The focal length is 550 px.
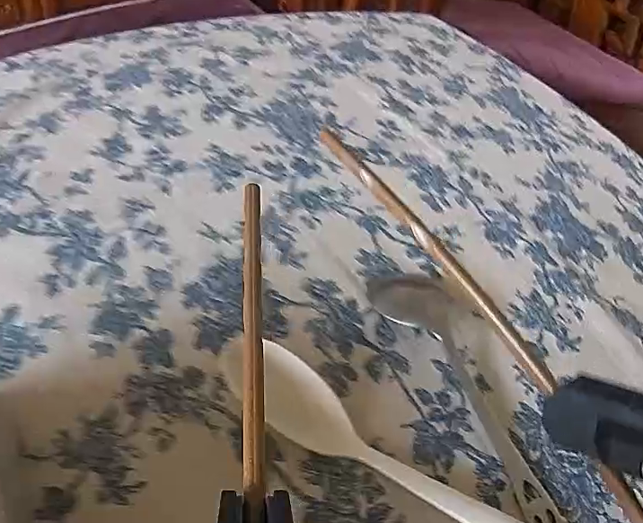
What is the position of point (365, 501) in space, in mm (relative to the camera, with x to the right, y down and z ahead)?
(18, 90, 196)

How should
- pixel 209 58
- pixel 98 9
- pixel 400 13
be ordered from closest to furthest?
1. pixel 209 58
2. pixel 400 13
3. pixel 98 9

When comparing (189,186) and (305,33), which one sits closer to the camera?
(189,186)

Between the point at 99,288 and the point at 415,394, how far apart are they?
6.46 inches

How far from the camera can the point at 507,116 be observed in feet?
1.586

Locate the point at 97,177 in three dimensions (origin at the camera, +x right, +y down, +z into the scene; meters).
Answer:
(-0.145, -0.060, 0.342)

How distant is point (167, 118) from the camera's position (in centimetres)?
40.8

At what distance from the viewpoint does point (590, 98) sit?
967 mm

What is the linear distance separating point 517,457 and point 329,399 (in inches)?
3.39

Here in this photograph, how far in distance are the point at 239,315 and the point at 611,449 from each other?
17.9cm

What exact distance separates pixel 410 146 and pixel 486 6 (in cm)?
107.4

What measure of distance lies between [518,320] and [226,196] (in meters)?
0.183

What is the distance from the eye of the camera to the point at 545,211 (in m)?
0.367

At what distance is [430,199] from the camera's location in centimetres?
35.4

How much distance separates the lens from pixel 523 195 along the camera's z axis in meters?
0.378

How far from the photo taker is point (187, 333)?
0.817ft

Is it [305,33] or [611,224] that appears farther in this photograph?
[305,33]

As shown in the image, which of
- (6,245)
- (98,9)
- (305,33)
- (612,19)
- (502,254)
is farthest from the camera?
(612,19)

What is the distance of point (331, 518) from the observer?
189 mm

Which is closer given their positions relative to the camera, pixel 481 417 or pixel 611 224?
pixel 481 417

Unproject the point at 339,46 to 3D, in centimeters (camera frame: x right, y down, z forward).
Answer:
(2.3, -23.4, 56.7)

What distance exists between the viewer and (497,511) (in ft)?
0.620

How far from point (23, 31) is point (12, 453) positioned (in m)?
1.047
